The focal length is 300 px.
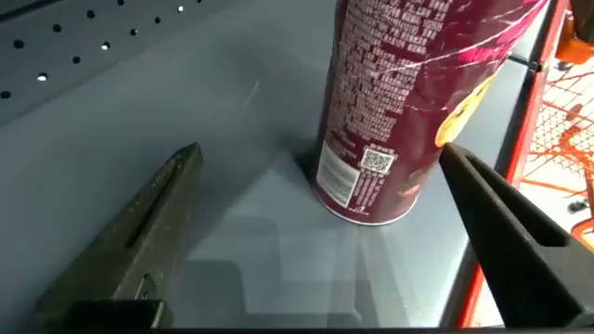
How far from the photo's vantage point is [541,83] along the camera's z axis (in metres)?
0.268

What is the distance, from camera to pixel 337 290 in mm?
145

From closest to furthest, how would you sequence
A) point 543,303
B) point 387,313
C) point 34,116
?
point 543,303
point 387,313
point 34,116

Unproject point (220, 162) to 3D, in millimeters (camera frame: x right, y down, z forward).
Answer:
(-47, -5, 185)

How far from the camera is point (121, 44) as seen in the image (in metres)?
0.238

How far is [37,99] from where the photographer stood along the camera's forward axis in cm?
20.7

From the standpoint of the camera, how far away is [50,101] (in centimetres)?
21.0

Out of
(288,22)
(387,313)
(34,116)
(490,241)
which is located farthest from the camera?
(288,22)

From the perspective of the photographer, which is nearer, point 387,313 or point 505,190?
point 505,190

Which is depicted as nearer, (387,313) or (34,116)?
(387,313)

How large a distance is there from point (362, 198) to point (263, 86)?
0.127 m

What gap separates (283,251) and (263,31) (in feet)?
0.698

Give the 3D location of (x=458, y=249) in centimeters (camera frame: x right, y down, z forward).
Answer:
(8.7, 4.2, 16.3)

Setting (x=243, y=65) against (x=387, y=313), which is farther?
(x=243, y=65)

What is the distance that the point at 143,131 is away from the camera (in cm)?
19.5

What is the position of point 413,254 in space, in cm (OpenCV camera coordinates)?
(6.1, 4.4, 15.9)

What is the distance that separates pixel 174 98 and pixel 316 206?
13.1 centimetres

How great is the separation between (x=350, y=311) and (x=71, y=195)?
0.158m

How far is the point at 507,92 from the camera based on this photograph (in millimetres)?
251

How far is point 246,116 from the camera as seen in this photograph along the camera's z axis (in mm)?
211

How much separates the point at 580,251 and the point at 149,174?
0.614 ft

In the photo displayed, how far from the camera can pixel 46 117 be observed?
0.655 ft
